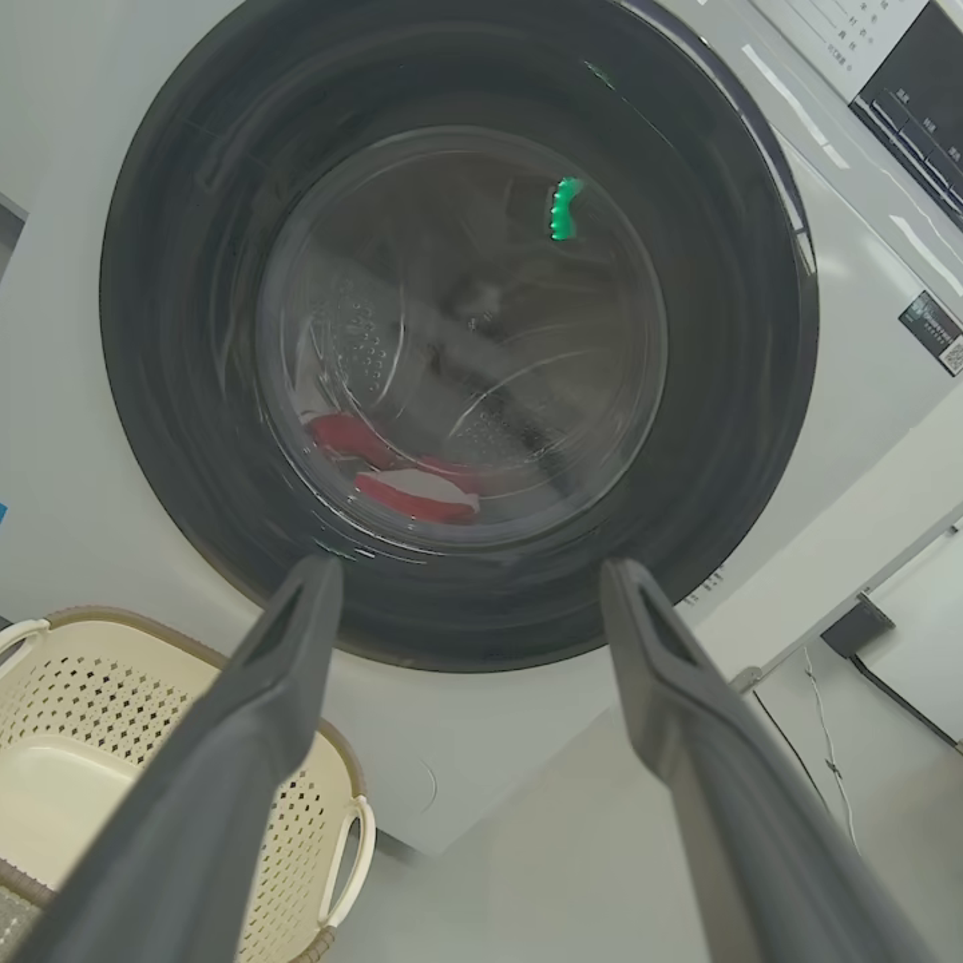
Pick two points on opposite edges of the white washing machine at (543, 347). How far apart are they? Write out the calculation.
Actual size: about 57.3 cm
Edges: (94, 94), (826, 506)
Apparent size = sqrt((826 - 94)^2 + (506 - 94)^2) = 840 px
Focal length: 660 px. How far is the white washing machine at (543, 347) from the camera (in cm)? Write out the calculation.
Distance from the camera = focal length * actual size / apparent size = 660 * 57.3 / 840 = 45.0 cm
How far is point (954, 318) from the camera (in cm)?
43.5
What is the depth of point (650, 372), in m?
0.47
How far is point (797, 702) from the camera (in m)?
2.20
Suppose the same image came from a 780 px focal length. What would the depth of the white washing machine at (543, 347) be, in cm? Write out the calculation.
Distance from the camera = focal length * actual size / apparent size = 780 * 57.3 / 840 = 53.2 cm
